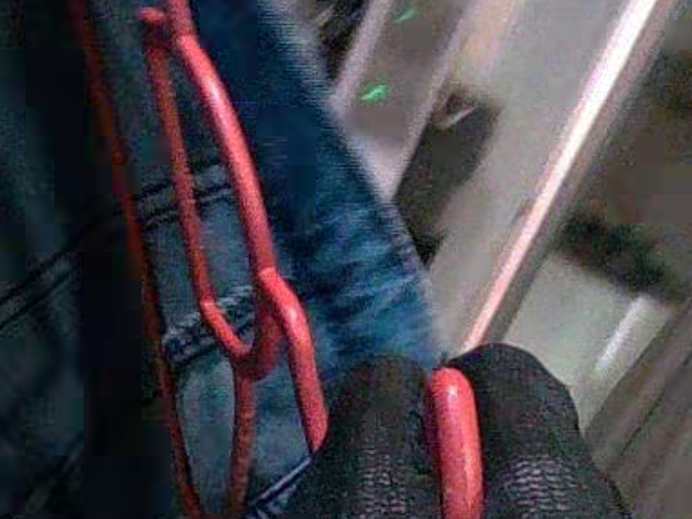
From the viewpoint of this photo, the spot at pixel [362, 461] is 0.068 meters away.
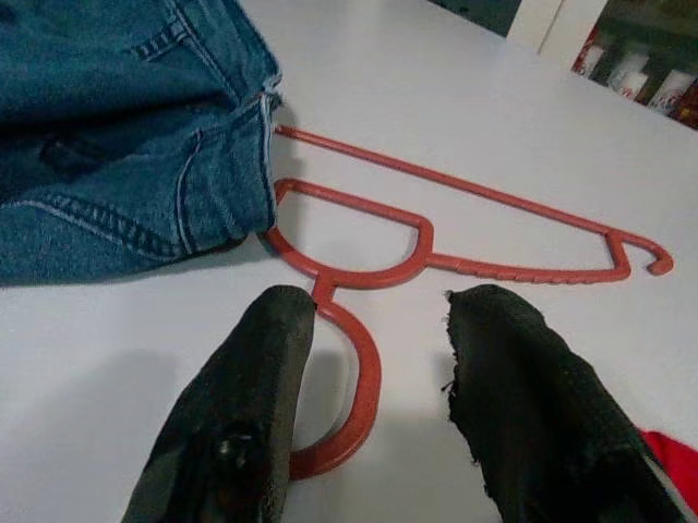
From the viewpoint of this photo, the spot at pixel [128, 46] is 0.243 meters away.
